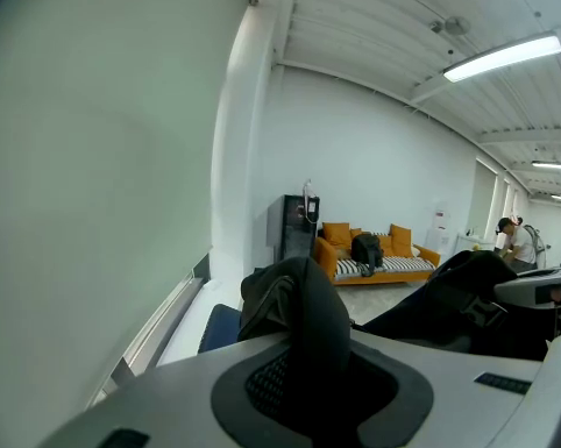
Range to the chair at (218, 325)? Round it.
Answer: About 33 cm.
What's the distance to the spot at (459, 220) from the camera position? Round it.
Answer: About 227 cm.
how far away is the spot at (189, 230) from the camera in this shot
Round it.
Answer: About 81 cm.
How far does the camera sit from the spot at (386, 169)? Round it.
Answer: About 209 cm.
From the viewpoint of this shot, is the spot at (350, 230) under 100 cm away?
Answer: No.
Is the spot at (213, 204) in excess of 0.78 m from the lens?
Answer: Yes.
